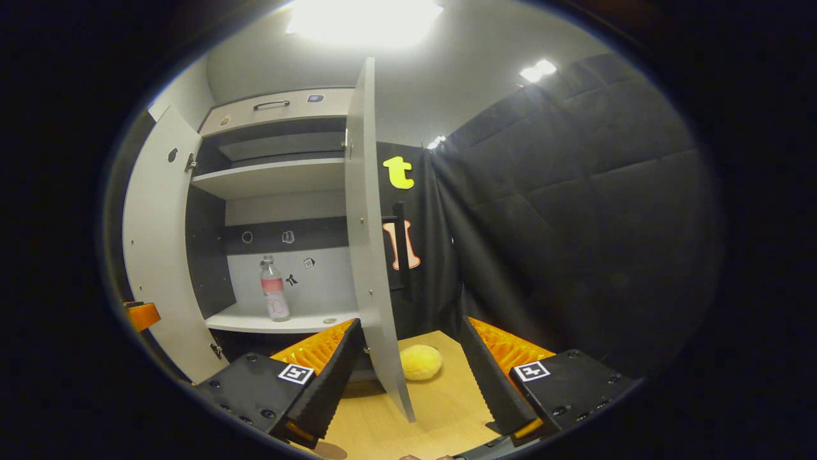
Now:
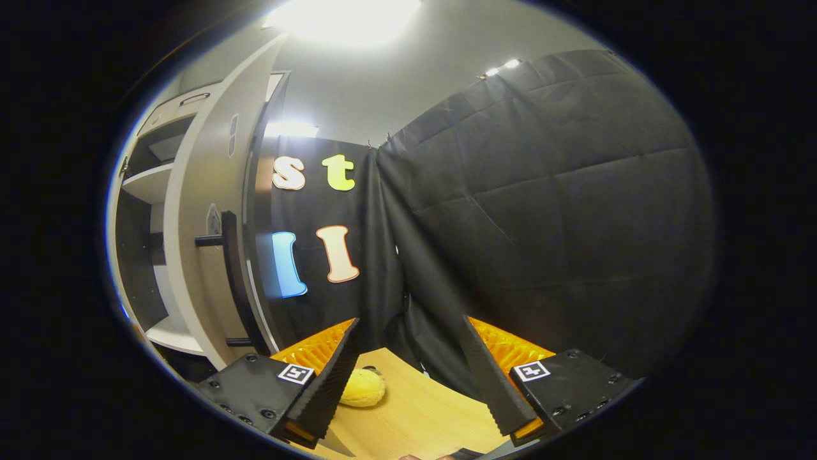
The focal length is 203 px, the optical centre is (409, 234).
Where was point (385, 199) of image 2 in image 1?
[442, 196]
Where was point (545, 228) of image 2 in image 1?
[581, 222]
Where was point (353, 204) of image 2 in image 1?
[413, 200]
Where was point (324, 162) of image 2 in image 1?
[385, 163]
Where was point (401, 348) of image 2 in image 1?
[453, 331]
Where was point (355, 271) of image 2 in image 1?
[417, 260]
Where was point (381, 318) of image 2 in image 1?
[437, 303]
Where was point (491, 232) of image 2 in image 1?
[537, 225]
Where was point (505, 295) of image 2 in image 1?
[548, 281]
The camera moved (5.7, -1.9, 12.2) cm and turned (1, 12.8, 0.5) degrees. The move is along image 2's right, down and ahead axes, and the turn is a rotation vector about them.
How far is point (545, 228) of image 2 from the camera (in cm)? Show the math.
In image 1: (581, 222)
Lens distortion: too large to triangulate
Depth ≈ 47.6 cm
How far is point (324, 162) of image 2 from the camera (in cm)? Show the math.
In image 1: (385, 163)
Lens distortion: too large to triangulate
Depth ≈ 97.9 cm
